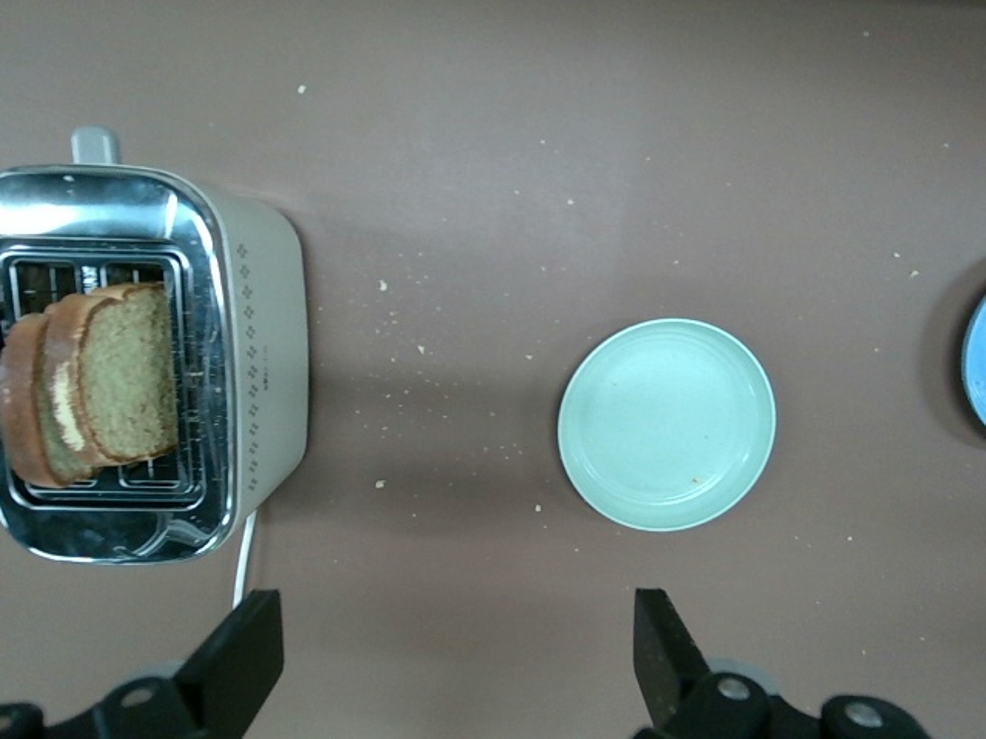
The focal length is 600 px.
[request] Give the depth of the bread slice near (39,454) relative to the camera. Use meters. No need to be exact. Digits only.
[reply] 0.32
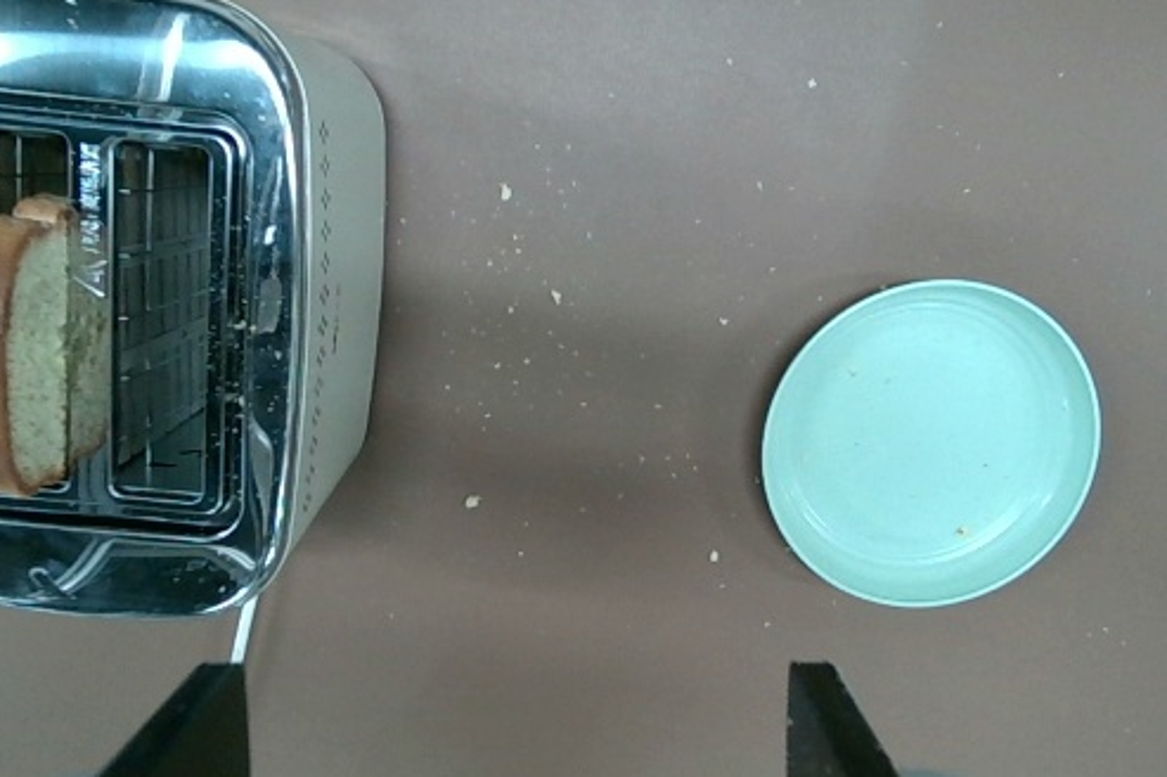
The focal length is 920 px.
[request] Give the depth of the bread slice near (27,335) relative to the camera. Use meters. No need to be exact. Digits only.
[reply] 0.31
